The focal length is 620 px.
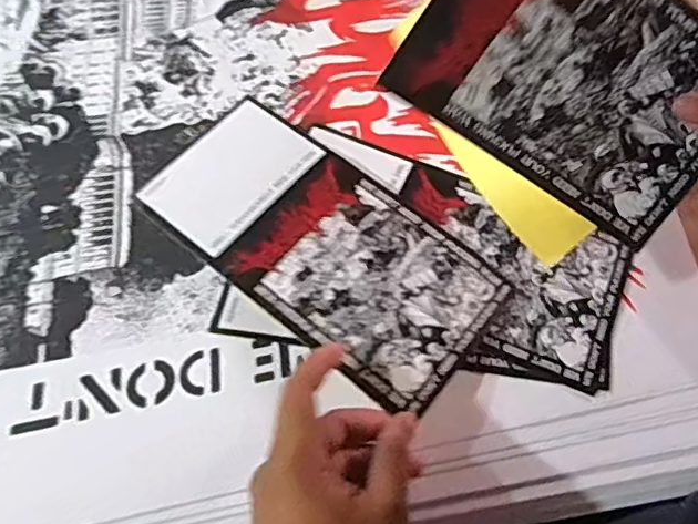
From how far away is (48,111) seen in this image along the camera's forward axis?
0.437 meters

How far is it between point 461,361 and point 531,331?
0.150 ft

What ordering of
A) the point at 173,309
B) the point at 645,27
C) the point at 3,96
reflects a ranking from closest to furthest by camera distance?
the point at 645,27 → the point at 173,309 → the point at 3,96

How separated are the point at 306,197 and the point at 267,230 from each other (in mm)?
30

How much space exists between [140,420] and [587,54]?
0.288 m

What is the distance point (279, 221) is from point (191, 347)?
0.083m

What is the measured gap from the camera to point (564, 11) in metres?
0.230

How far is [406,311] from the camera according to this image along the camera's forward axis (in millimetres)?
346

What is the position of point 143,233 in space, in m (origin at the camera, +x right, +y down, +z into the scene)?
(-0.118, -0.019, 0.399)

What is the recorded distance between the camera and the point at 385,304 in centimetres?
34.9

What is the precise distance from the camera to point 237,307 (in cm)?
37.0

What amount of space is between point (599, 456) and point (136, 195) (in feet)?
1.022

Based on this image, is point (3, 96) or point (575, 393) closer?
point (575, 393)

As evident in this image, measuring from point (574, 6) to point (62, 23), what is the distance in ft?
1.232

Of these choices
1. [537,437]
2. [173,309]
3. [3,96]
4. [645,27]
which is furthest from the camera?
[3,96]

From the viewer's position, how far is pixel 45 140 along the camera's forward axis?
1.406 feet

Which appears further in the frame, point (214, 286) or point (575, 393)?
point (214, 286)

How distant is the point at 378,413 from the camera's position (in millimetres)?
322

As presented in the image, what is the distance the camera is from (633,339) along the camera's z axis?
341 millimetres

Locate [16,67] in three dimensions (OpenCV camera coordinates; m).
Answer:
(-0.218, -0.133, 0.451)

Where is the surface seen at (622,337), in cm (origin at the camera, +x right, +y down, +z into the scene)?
(15.8, 4.4, 34.2)

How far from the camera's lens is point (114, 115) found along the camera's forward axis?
43.2 centimetres

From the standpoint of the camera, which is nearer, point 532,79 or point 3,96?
point 532,79
